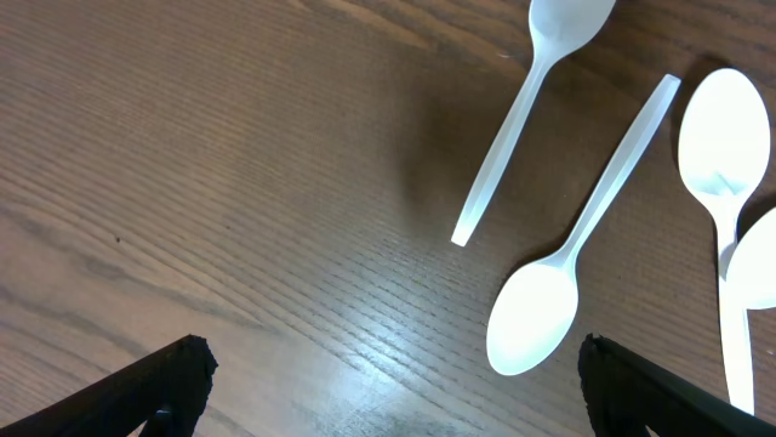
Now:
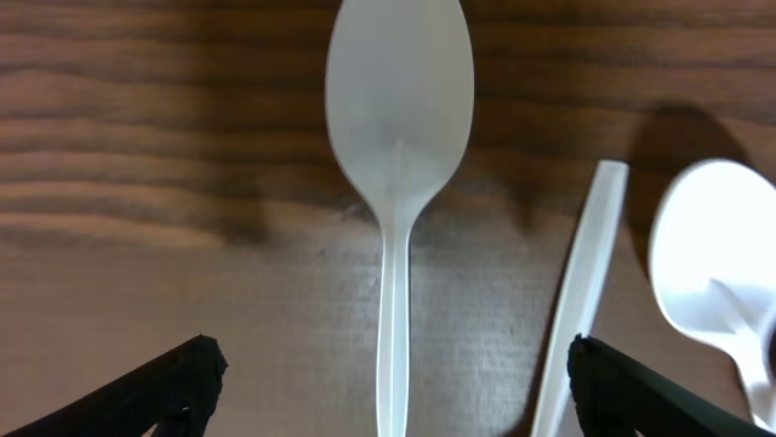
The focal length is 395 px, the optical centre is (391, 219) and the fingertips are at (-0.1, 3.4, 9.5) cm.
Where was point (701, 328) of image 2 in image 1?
[699, 190]
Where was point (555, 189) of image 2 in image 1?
[636, 83]
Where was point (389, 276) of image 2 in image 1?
[523, 96]
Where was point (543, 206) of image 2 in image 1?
[625, 91]
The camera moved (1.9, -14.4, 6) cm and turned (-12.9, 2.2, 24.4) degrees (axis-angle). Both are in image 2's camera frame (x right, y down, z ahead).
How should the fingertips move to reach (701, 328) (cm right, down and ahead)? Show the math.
Match in image 1: (699, 190)
Lens distortion: small
Corrected for the turn = (699, 190) rotated by (12.9, -2.2, -24.4) degrees = (639, -29)
Parallax in y = -29 - 328 = -357 px
Pixels from centre = -29 - 219 = -248 px
Depth = (focal length * move down - pixels from centre * move ahead) / parallax = (395 * (-14.4) - (-248) * 6) / (-357) = (-5688 - (-1488)) / (-357) = -4200 / (-357) = 11.8 cm
Right of the camera = (x - centre x) * depth / focal length = (701 - 391) * 11.8 / 395 = 9.3 cm
Down from the camera = (y - centre y) * depth / focal length = (328 - 219) * 11.8 / 395 = 3.3 cm
From the fingertips = (right, down, depth) - fingertips = (9.3, 3.3, 11.8) - (-0.1, 3.4, 9.5) = (9.4, -0.1, 2.3) cm
Between the fingers? no
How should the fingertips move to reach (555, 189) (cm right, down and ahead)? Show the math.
Match in image 1: (636, 83)
Lens distortion: small
Corrected for the turn = (636, 83) rotated by (12.9, -2.2, -24.4) degrees = (542, -123)
Parallax in y = -123 - 189 = -312 px
Pixels from centre = -123 - 219 = -342 px
Depth = (focal length * move down - pixels from centre * move ahead) / parallax = (395 * (-14.4) - (-342) * 6) / (-312) = (-5688 - (-2052)) / (-312) = -3636 / (-312) = 11.7 cm
Right of the camera = (x - centre x) * depth / focal length = (555 - 391) * 11.7 / 395 = 4.9 cm
Down from the camera = (y - centre y) * depth / focal length = (189 - 219) * 11.7 / 395 = -0.9 cm
From the fingertips = (right, down, depth) - fingertips = (4.9, -0.9, 11.7) - (-0.1, 3.4, 9.5) = (5.0, -4.3, 2.2) cm
Between the fingers? no
